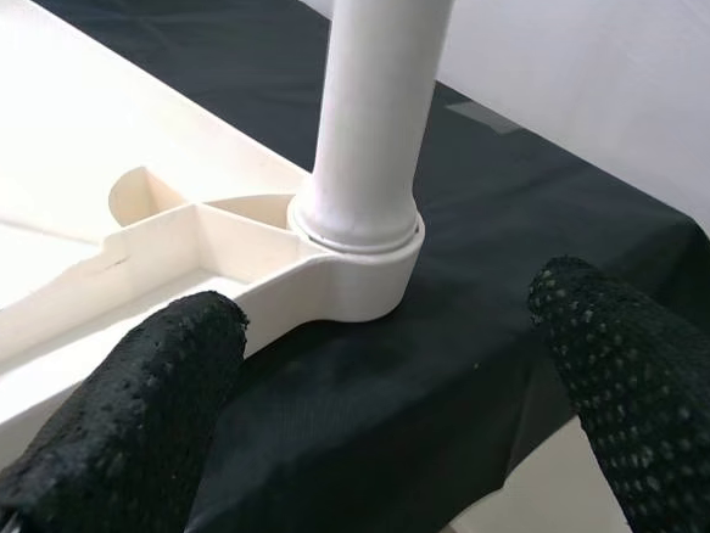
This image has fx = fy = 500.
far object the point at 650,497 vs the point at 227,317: the point at 227,317
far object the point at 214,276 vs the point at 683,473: the point at 214,276
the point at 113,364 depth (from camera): 0.068 metres
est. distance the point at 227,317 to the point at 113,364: 0.028 metres
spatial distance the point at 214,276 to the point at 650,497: 0.156 metres
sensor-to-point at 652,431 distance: 0.065 metres
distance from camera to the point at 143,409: 0.061 metres
